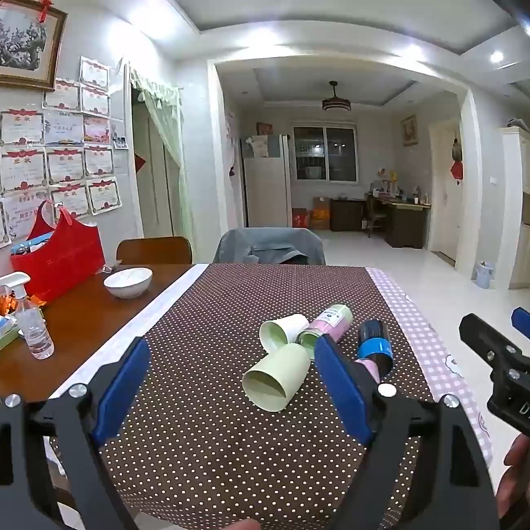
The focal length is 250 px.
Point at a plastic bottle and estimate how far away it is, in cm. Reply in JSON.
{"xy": [27, 313], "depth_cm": 43.4}
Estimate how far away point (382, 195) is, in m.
3.969
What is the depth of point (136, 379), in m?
0.096
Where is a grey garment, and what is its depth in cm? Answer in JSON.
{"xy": [240, 245], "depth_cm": 119.4}
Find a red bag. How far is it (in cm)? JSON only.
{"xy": [70, 256], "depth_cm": 85.9}
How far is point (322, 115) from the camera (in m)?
4.130
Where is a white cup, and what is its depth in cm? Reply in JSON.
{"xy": [281, 332], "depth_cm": 47.5}
